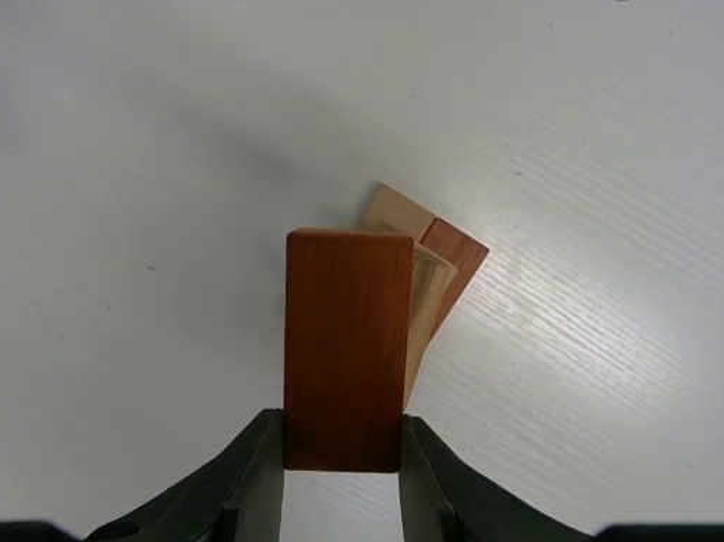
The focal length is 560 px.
**Compared to 6 cm, is the reddish-brown top block @ (349,275) wider?
Options: No | Yes**
No

**the depth at the reddish-brown top block @ (349,275)?
Options: 8 cm | 5 cm | 3 cm | 13 cm**
13 cm

**Please estimate the real-world length of the reddish-brown top block @ (349,275), taking its longest visible dimension.
Options: 4 cm | 2 cm | 9 cm | 6 cm**
6 cm

